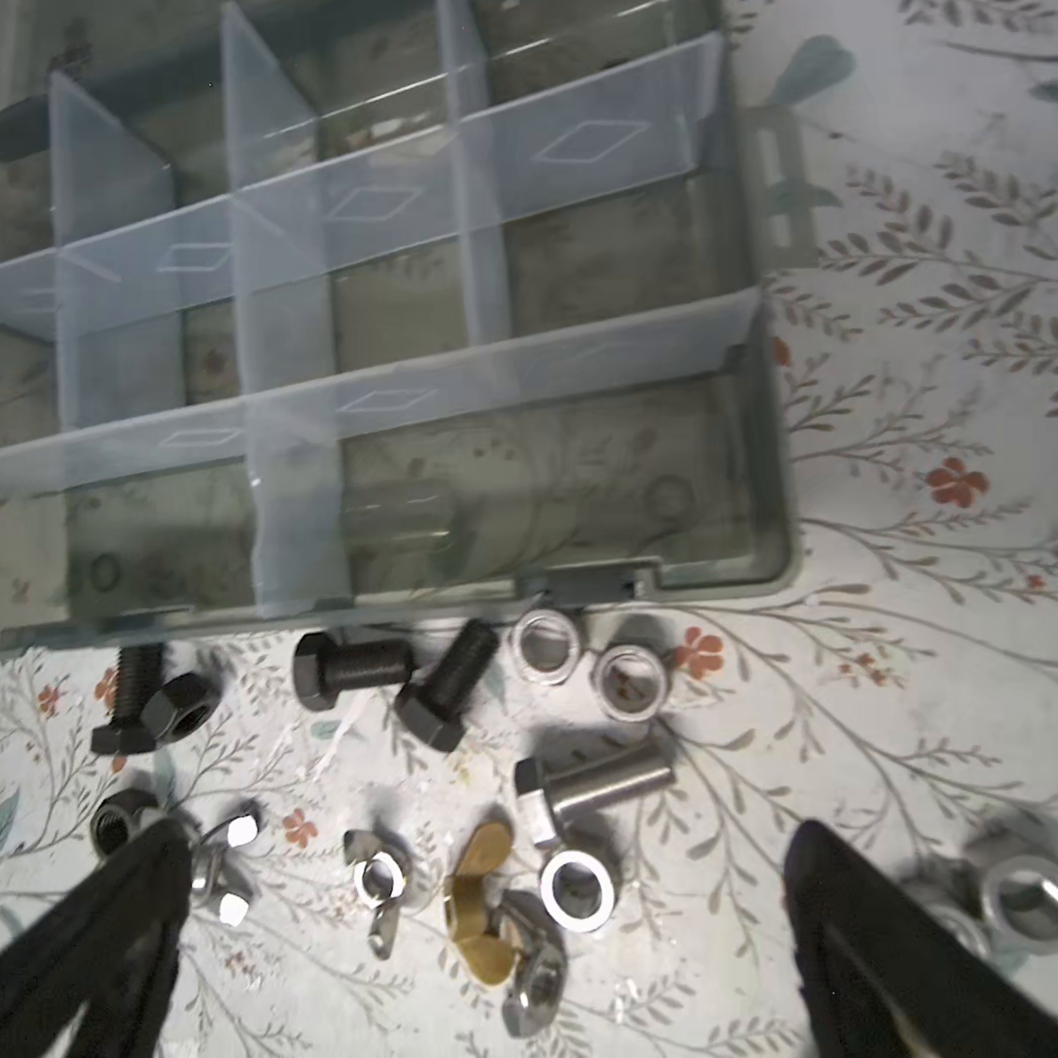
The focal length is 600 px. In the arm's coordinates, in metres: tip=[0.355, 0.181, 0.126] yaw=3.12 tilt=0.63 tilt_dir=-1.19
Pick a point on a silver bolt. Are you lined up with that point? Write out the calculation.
Silver bolt: pixel (598, 785)
Going straight down, the gripper lands at: (578, 703)
Offset right in the picture ≈ 0.007 m
Offset up in the picture ≈ -0.020 m
Picture right, in the arm's axes = (cos(yaw), sin(yaw)) = (cos(3.12), sin(3.12)) = (-1.000, 0.022)
Picture up, in the arm's axes = (-sin(yaw), cos(yaw)) = (-0.022, -1.000)
Move = offset right * picture right + offset up * picture up = 0.007 * (-1.000, 0.022) + (-0.020) * (-0.022, -1.000) = (-0.007, 0.020) m
New position = tip + move = (0.355, 0.181) + (-0.007, 0.020) = (0.348, 0.201) m
Distance to move = sqrt((-0.007)^2 + 0.020^2) = 0.021 m
Lined up (within 0.02 m)? 0.021 >= 0.02, so no
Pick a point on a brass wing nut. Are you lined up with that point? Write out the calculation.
Brass wing nut: pixel (478, 900)
Going straight down, the gripper lands at: (578, 703)
Offset right in the picture ≈ -0.034 m
Offset up in the picture ≈ -0.060 m
Picture right, in the arm's axes = (cos(yaw), sin(yaw)) = (cos(3.12), sin(3.12)) = (-1.000, 0.022)
Picture up, in the arm's axes = (-sin(yaw), cos(yaw)) = (-0.022, -1.000)
Move = offset right * picture right + offset up * picture up = -0.034 * (-1.000, 0.022) + (-0.060) * (-0.022, -1.000) = (0.035, 0.059) m
New position = tip + move = (0.355, 0.181) + (0.035, 0.059) = (0.390, 0.240) m
Distance to move = sqrt(0.035^2 + 0.059^2) = 0.069 m
Lined up (within 0.02 m)? 0.069 >= 0.02, so no
